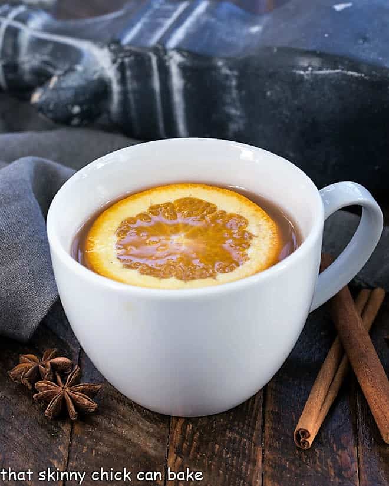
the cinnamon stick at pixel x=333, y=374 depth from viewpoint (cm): 39.6
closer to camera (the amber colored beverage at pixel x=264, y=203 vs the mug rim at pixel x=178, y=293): mug rim
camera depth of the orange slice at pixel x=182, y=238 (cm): 37.5
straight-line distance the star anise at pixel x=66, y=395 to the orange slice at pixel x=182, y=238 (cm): 7.3
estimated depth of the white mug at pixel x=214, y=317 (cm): 33.8
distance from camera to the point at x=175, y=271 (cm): 35.7
